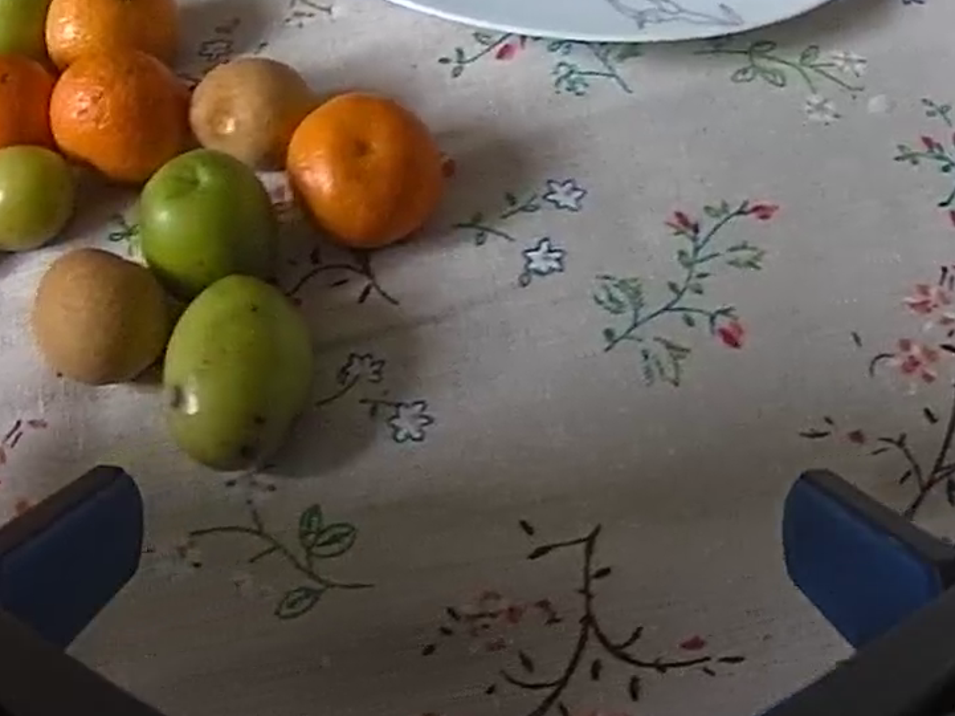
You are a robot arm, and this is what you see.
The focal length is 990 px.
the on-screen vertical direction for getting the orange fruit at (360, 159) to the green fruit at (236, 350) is down
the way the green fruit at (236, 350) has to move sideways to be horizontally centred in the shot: right.
